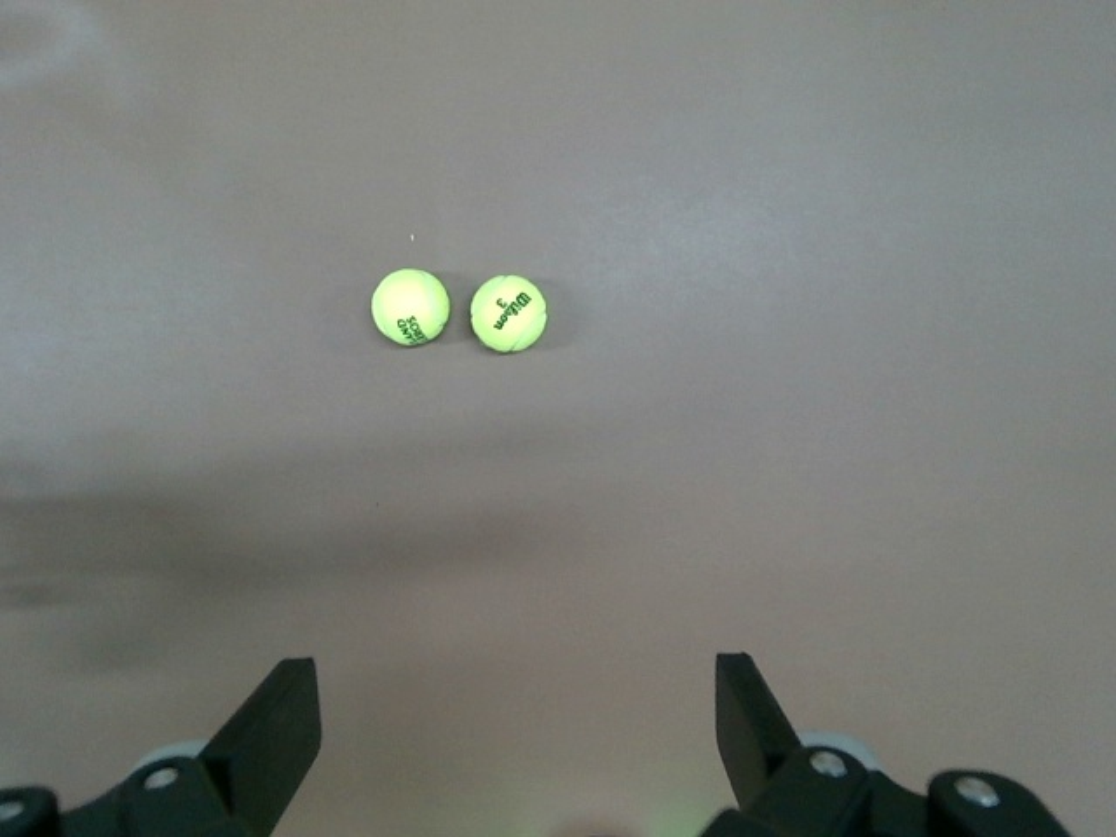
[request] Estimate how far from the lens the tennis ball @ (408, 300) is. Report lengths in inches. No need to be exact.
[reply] approx. 23in
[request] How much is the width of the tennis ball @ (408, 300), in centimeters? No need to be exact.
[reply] approx. 7cm
